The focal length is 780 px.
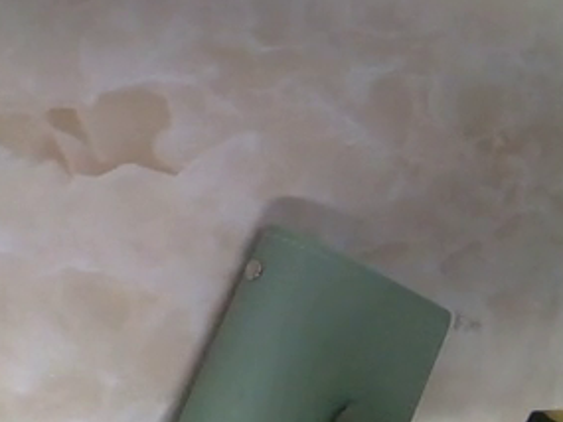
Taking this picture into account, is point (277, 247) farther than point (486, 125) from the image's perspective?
No

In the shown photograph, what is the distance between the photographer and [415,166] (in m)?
0.299

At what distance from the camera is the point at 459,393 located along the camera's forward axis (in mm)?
320

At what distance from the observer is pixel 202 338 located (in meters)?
0.255

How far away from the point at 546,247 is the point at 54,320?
20.8cm

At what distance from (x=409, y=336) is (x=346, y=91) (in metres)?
0.086

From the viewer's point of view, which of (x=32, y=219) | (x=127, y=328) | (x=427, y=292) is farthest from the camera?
(x=427, y=292)

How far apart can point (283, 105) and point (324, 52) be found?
25mm

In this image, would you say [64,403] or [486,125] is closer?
[64,403]

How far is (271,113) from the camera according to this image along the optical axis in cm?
26.3

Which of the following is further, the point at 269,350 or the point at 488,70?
the point at 488,70

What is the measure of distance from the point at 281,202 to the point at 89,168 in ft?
0.228

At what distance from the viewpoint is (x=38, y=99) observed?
21.8 centimetres

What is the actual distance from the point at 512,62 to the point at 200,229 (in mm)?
150

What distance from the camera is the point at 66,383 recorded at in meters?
0.230

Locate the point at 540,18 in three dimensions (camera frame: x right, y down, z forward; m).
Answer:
(0.102, -0.077, 0.329)

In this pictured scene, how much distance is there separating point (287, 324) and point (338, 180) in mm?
57

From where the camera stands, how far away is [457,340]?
0.318 m

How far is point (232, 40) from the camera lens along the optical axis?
25.2cm

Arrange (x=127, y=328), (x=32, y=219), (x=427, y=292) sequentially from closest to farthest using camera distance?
(x=32, y=219), (x=127, y=328), (x=427, y=292)

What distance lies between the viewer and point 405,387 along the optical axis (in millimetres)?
279

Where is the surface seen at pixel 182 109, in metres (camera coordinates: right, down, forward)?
(-0.031, -0.032, 0.244)

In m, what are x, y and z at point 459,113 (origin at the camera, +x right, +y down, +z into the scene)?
(0.066, -0.037, 0.309)
